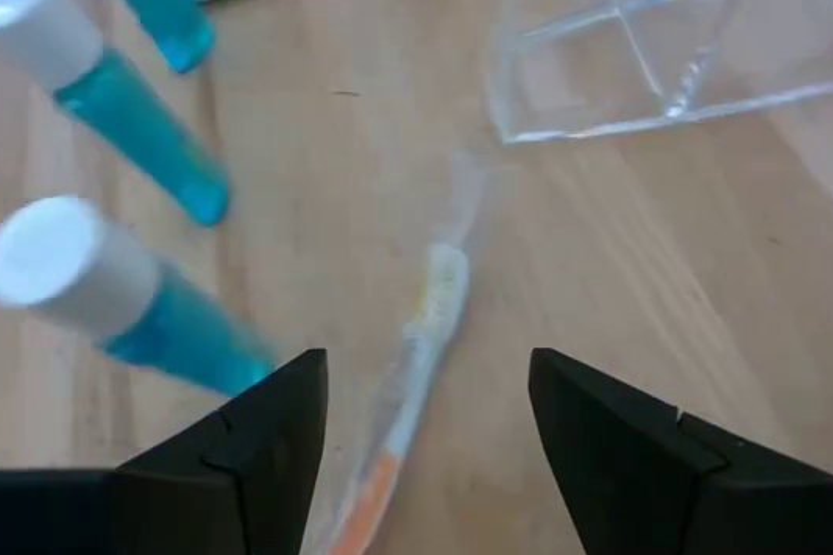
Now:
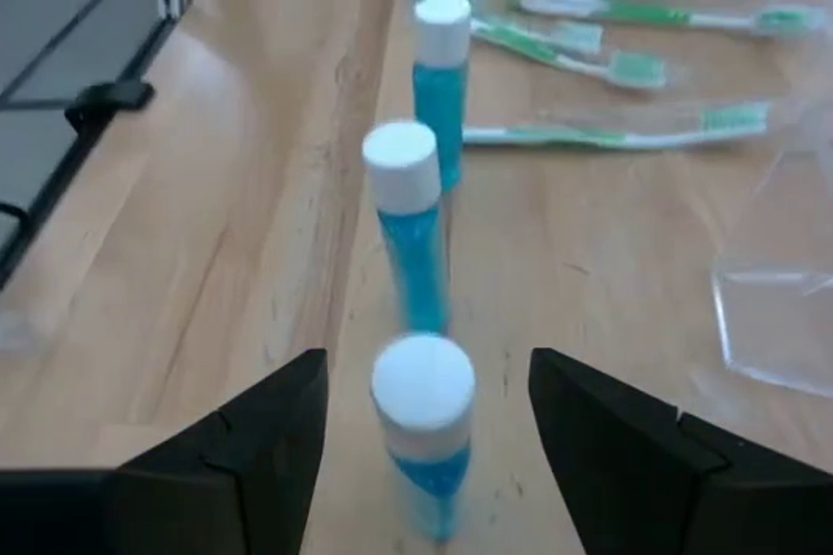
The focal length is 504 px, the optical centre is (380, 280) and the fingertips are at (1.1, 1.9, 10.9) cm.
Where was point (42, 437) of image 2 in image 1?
out of view
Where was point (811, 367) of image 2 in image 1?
[577, 110]
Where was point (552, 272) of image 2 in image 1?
[324, 105]
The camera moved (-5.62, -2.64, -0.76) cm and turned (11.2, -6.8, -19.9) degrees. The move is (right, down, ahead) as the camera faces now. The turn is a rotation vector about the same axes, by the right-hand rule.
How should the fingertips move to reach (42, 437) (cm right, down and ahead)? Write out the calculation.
In image 1: out of view, so can't triangulate
Depth by eye ≈ 20.6 cm
Right of the camera ≈ -14.0 cm
Down from the camera ≈ 6.5 cm
Offset = (right, down, depth) - fingertips = (-14.0, 6.5, 20.6) - (1.1, 1.9, 10.9) = (-15.1, 4.6, 9.7) cm
Would closing now pinch that exact spot? no
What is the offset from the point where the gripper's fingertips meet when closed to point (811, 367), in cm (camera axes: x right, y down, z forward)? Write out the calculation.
In image 1: (577, 110)
Lens distortion: small
With the camera's turn undone = (577, 110) rotated by (-11.2, 6.8, 19.9) degrees = (672, 294)
Parallax in x = 672 - 811 = -139 px
Pixels from centre = 672 - 380 = 292 px
Depth = (focal length × move right - pixels from centre × move ahead) / parallax = (504 × (-5.62) - 292 × (-0.76)) / (-139) = (-2832.48 - (-221.92)) / (-139) = -2610.56 / (-139) = 18.8 cm
Right of the camera ≈ 16.3 cm
Down from the camera ≈ 3.3 cm
Offset = (right, down, depth) - fingertips = (16.3, 3.3, 18.8) - (1.1, 1.9, 10.9) = (15.2, 1.4, 7.9) cm
Would closing now pinch that exact spot? no
